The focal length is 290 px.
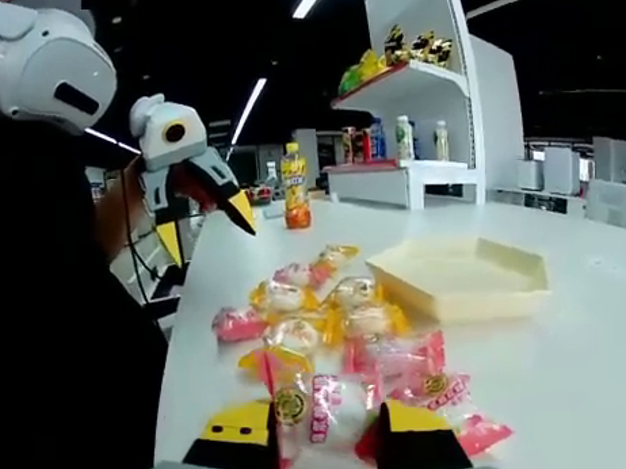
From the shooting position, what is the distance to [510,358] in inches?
6.13

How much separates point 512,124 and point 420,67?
249.9 cm

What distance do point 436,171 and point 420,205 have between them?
0.140 meters

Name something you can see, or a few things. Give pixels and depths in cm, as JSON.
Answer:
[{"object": "pink-wrapped marshmallow", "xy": [313, 408], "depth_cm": 8.3}]

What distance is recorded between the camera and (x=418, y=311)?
0.783 feet

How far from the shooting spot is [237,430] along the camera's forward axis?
0.227ft

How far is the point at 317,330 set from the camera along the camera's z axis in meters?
0.210

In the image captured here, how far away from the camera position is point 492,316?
0.671 ft

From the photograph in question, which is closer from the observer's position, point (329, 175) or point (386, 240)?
point (386, 240)

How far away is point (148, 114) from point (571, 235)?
2.693 feet

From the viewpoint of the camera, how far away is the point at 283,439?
81 millimetres

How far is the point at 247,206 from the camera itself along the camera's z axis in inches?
12.39

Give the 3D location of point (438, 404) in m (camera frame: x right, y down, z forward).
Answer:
(0.060, 0.081, 0.110)

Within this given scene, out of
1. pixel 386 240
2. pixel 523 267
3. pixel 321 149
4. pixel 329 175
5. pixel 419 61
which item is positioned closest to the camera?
pixel 523 267

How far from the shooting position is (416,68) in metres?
0.823

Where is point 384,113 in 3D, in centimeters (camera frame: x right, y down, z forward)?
(34.7, -61.9, 131.9)

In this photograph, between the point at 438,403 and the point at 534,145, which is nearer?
the point at 438,403

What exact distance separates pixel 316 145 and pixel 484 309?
5.919 m
